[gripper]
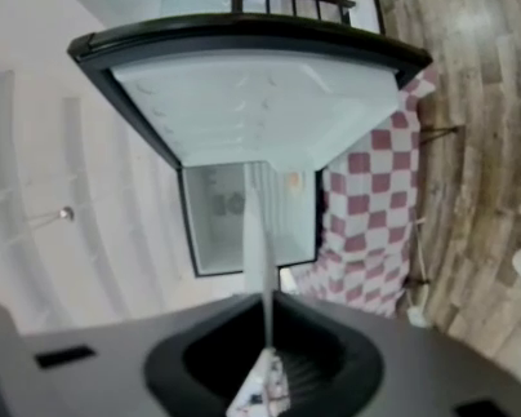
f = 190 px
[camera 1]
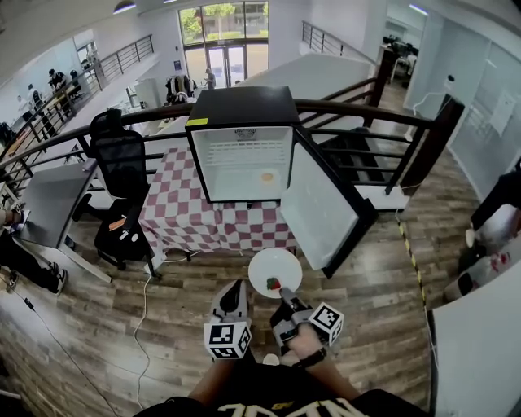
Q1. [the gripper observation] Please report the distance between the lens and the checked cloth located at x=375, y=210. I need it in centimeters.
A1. about 56.4 cm

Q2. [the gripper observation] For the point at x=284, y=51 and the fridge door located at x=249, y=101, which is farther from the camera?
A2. the fridge door located at x=249, y=101

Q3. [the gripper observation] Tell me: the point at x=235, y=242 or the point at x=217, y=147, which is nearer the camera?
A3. the point at x=217, y=147

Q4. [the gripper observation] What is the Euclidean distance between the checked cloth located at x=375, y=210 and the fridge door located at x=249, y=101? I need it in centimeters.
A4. about 50.7 cm

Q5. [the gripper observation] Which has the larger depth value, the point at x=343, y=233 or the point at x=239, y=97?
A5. the point at x=343, y=233

